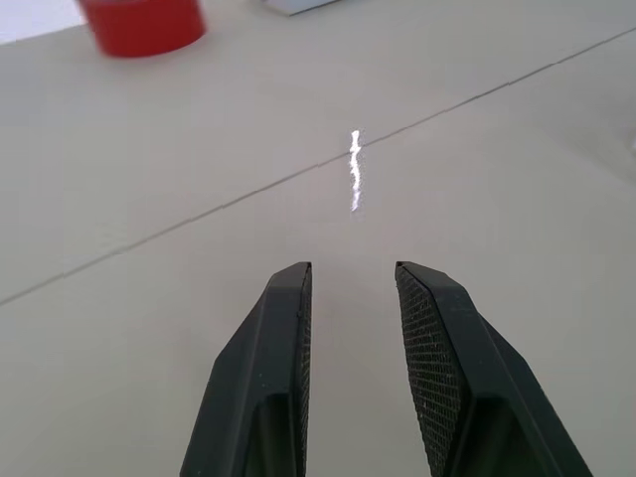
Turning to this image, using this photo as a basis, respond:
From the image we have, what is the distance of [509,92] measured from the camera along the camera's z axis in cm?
28.3

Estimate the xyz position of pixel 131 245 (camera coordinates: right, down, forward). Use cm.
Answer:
(-10.3, 0.3, 21.5)

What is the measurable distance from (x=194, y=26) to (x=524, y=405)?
448 millimetres

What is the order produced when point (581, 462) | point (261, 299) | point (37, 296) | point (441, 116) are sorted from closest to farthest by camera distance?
point (581, 462) → point (261, 299) → point (37, 296) → point (441, 116)

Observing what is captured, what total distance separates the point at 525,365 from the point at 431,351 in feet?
0.050

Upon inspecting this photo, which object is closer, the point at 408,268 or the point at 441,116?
the point at 408,268

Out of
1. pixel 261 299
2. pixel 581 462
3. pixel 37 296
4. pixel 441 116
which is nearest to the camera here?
pixel 581 462

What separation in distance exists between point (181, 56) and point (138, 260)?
269mm

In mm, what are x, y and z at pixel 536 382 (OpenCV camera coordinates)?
(34, 22, 60)

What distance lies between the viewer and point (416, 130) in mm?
262

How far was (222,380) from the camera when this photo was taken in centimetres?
6.2

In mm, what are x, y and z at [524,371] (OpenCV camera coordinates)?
(33, 21, 62)

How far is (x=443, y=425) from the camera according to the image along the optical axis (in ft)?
0.214

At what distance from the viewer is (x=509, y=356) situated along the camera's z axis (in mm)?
63

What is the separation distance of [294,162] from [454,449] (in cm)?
21.0

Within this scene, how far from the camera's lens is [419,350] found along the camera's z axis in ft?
0.257

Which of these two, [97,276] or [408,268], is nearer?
[408,268]

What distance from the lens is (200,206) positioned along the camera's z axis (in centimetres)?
23.3

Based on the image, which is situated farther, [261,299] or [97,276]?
[97,276]

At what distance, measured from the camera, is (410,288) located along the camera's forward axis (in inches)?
3.39

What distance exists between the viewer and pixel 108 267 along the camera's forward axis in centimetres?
20.6

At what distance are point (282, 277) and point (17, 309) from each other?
180mm
